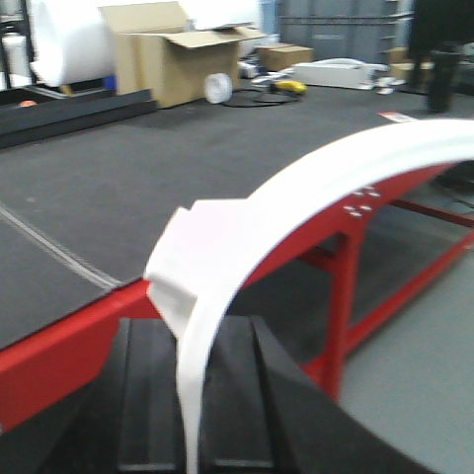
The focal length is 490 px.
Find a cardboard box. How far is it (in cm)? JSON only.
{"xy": [278, 56], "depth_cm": 218.7}
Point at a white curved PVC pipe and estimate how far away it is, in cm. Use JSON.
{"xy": [212, 244], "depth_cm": 10.5}
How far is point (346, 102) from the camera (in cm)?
166.7
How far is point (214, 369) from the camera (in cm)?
9.5
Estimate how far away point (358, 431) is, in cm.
7.6
